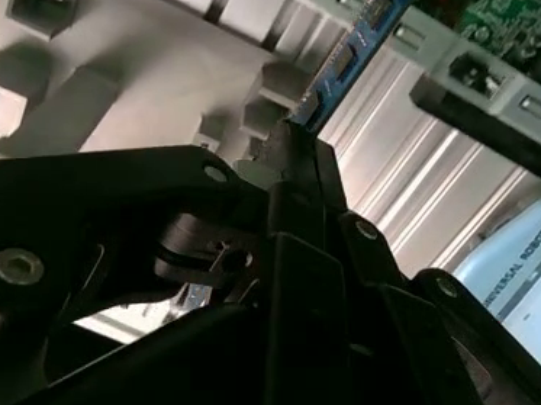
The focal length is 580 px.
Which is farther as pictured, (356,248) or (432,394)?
(356,248)

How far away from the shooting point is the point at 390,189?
1.376 ft

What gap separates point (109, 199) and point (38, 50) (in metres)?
0.312

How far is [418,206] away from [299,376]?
14.46 inches

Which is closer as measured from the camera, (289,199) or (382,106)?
(289,199)

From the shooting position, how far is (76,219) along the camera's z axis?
86 millimetres

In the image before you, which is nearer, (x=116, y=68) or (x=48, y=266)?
(x=48, y=266)

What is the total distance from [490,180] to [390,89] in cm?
10.4

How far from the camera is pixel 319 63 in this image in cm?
37.2

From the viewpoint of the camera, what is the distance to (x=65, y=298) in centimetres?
7.4

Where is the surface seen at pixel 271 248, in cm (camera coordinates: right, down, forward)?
(0.0, 0.8, 10.0)

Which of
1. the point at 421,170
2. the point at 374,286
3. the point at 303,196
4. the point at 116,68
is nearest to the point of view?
the point at 374,286

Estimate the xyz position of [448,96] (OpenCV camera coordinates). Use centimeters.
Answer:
(6.9, -4.1, 22.2)

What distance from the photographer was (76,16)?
1.157 feet

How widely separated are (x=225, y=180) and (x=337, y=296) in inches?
1.40

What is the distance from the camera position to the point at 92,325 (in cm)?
49.5

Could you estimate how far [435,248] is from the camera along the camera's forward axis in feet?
1.459

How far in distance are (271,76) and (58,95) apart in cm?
12.6

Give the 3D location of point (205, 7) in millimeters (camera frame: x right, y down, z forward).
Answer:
(-40, -121, 355)

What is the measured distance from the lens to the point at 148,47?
1.192 feet

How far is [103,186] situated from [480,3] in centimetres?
30.6

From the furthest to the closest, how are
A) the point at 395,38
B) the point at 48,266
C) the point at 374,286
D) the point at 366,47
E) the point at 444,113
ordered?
the point at 444,113 > the point at 395,38 > the point at 366,47 > the point at 374,286 > the point at 48,266

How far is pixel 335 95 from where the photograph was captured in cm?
16.6
